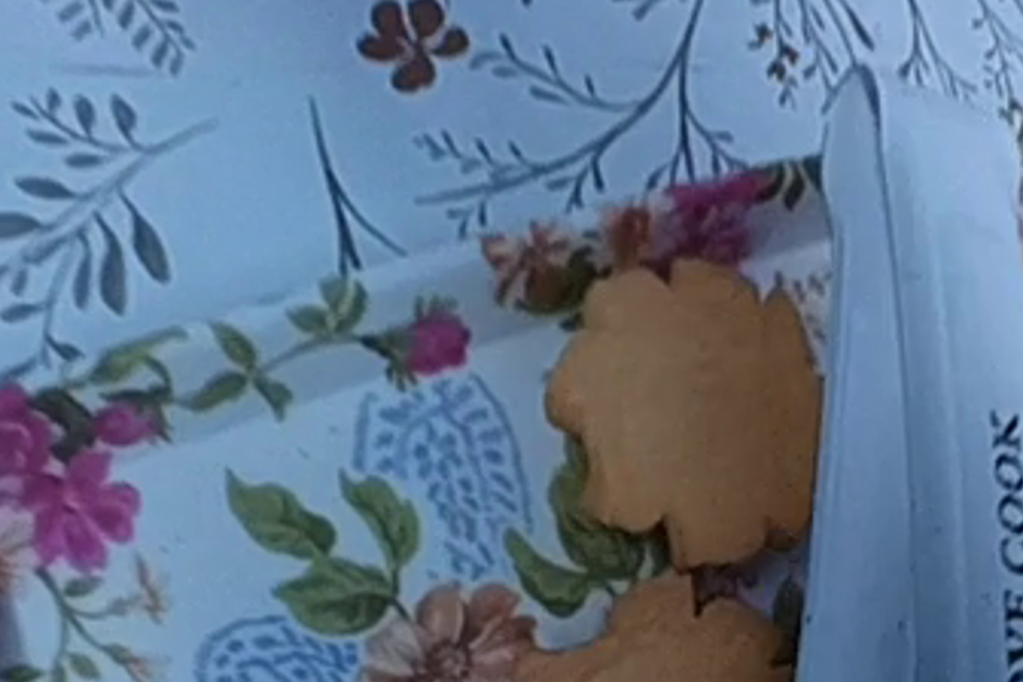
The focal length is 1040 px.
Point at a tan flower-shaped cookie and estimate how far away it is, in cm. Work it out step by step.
Position in the image: (689, 394)
Edges: (641, 268), (738, 559)
Size in pixels = √((738 − 641)² + (559 − 268)²) = 307 px
True size ≈ 4.2 cm
Distance = focal length × true size / size in pixels = 1040 × 4.2 / 307 = 14.2 cm
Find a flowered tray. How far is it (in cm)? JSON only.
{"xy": [251, 567], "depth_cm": 13.0}
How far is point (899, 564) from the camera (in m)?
0.11
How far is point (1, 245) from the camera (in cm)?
13.4
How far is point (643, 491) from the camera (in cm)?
13.2
